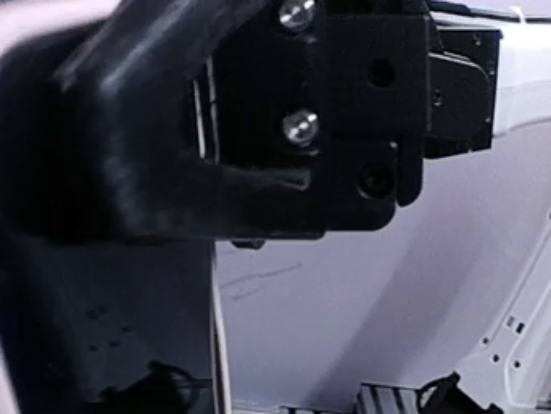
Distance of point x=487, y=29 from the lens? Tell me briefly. It's about 23.8 cm away.
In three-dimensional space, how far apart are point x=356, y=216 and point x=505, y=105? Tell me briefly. About 16.1 cm, straight-line.
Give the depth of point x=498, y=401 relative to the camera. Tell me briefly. Around 38.1 cm.
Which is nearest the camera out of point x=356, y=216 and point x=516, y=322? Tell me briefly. Point x=356, y=216 is closer to the camera.
